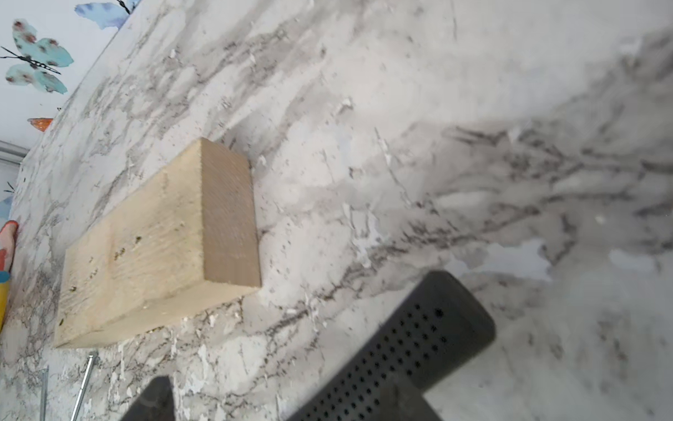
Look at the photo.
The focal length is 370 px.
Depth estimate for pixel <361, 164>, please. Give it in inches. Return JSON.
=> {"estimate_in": 7.3}
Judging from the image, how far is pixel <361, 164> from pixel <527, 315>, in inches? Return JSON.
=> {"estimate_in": 3.4}
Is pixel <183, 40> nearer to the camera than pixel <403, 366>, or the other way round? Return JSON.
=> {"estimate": "pixel <403, 366>"}
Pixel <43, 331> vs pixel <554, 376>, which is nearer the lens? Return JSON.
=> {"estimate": "pixel <554, 376>"}
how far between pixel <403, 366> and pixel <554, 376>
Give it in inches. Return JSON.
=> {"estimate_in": 1.7}
